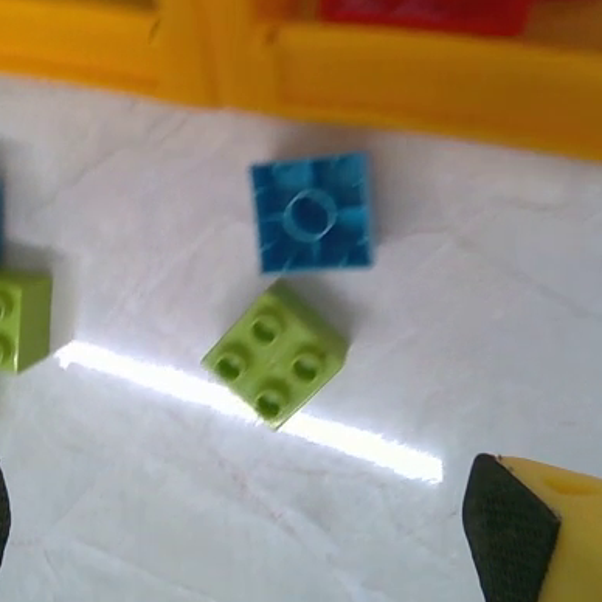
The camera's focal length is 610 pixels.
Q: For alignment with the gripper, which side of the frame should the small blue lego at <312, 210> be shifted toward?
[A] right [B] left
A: [B] left
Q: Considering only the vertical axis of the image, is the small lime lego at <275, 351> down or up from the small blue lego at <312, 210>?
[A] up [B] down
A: [B] down
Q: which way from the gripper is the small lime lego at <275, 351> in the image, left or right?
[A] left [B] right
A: [B] right
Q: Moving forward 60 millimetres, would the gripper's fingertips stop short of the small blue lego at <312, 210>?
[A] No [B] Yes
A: [B] Yes
